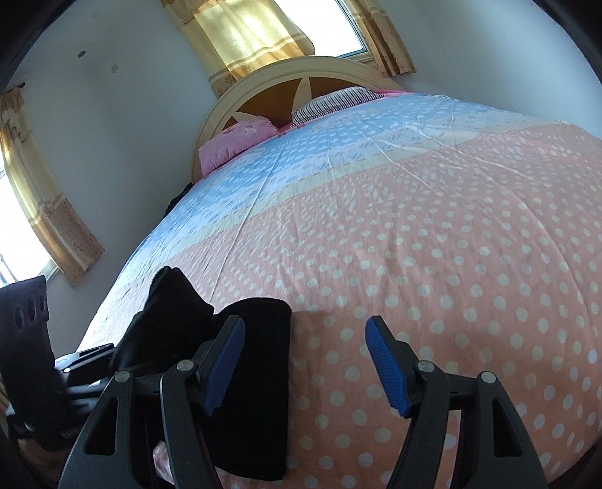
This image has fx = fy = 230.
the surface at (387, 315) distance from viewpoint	152mm
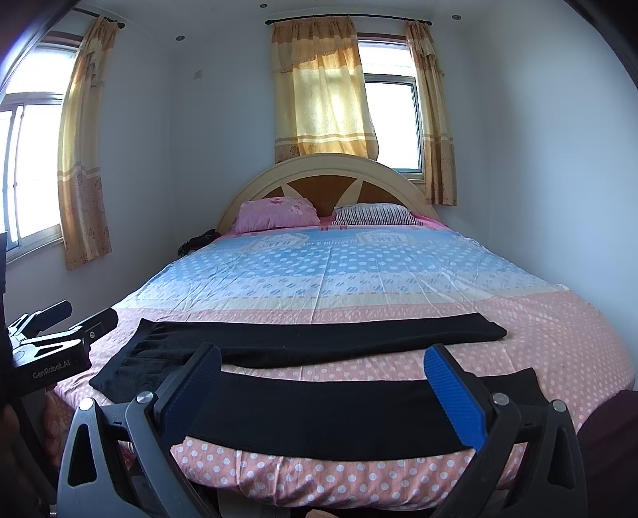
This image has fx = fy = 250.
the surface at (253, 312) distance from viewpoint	615mm
